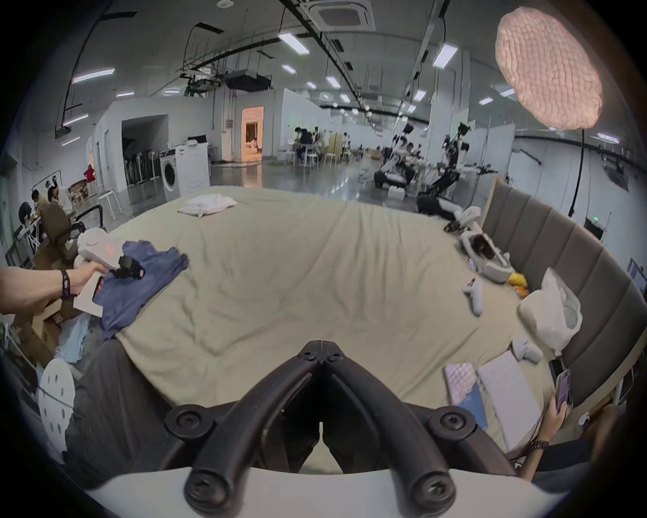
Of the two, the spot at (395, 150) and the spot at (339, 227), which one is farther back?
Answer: The spot at (395, 150).
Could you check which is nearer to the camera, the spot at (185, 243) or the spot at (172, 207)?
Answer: The spot at (185, 243).
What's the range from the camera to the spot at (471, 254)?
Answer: Approx. 606 millimeters.
